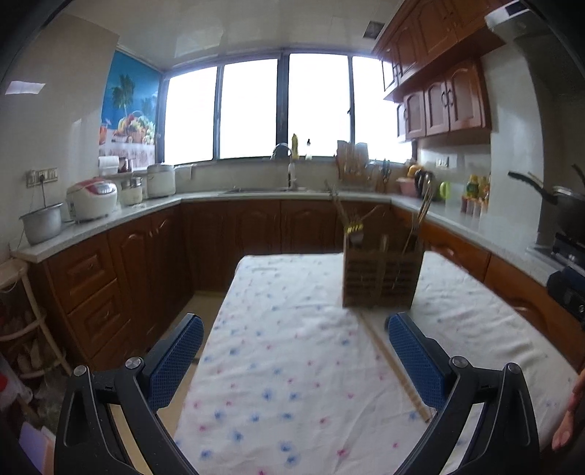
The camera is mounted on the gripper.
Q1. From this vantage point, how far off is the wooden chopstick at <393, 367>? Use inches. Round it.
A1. 10 inches

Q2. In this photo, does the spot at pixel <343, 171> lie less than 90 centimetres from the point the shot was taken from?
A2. no

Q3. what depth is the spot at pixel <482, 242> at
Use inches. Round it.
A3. 20 inches

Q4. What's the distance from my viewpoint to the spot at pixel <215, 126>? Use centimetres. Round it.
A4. 196 centimetres

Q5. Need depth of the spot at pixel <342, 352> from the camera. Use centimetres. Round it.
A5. 30 centimetres

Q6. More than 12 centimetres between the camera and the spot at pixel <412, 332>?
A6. no

